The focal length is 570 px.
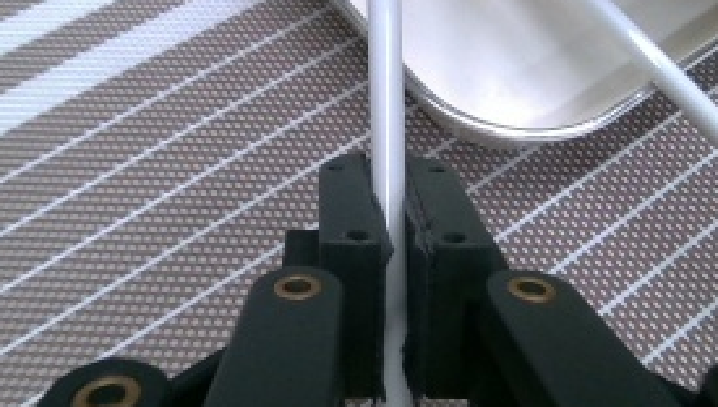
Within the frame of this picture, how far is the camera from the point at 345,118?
13.9 cm

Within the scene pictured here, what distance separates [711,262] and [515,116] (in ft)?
0.18

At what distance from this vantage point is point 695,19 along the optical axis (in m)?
0.15

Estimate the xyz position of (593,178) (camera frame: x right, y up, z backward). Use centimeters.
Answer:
(5.5, 0.6, -13.4)

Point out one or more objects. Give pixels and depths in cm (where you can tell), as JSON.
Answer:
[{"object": "mat", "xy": [30, 160], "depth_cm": 13.3}, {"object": "white chopstick", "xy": [385, 69]}, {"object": "tray", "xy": [523, 43], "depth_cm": 14.6}]

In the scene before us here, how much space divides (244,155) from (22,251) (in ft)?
0.18

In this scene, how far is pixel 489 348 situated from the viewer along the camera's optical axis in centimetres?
7.4

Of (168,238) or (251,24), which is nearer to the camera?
(168,238)

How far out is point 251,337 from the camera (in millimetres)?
65

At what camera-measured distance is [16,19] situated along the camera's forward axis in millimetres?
149

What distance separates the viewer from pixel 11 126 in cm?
13.7

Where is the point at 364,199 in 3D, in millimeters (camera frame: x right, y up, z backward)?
(1, 1, -95)

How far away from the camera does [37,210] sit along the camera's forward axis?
0.13m

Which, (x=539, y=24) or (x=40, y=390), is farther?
(x=539, y=24)

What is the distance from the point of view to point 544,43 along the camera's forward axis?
0.480ft

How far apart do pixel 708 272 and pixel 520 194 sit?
0.04 metres
